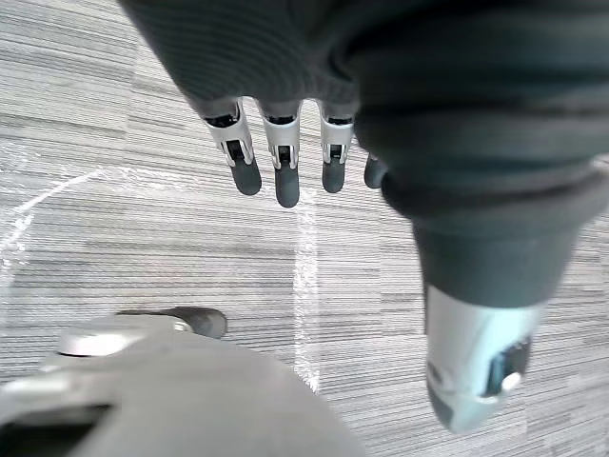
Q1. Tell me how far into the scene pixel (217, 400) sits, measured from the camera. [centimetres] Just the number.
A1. 16.1

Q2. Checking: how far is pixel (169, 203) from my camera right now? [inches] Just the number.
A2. 19.6

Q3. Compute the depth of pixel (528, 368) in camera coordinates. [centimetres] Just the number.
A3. 74.1

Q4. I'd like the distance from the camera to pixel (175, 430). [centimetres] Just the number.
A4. 13.6

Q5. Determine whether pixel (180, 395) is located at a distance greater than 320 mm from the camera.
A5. No.

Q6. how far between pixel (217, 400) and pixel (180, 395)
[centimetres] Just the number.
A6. 2.1

